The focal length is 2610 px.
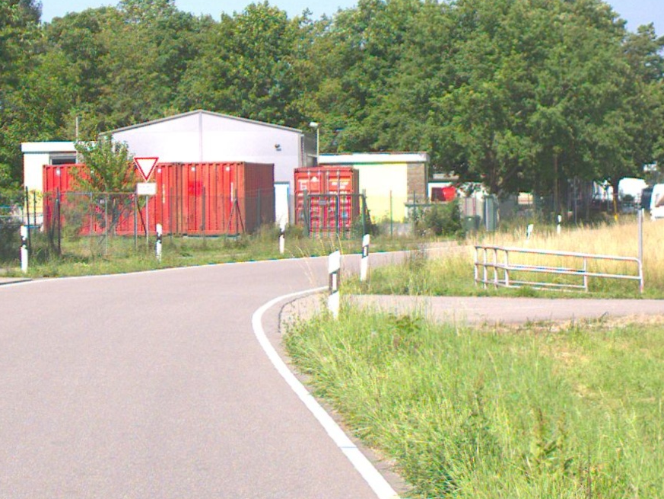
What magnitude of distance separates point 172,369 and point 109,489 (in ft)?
35.2

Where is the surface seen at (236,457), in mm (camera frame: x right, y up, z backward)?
(-577, -1253, -15819)

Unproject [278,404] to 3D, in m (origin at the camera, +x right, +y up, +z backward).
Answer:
(-0.41, -1.19, -20.19)

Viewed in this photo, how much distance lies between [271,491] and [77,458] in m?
1.99

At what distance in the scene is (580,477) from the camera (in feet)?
40.6

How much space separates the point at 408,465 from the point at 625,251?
33.4 metres

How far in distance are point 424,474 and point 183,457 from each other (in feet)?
5.45

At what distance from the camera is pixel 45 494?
44.4 feet

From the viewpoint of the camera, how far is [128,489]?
549 inches

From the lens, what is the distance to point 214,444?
16.6 meters

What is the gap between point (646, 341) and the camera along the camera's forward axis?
3205 centimetres

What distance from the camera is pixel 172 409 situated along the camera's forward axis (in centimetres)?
1952

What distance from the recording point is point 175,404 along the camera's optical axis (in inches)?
784

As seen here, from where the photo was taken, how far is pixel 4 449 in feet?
52.3

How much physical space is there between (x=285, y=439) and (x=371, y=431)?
915 millimetres

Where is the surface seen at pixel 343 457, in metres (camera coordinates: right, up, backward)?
(0.07, -1.26, -15.91)

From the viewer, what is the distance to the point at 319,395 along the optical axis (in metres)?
21.5
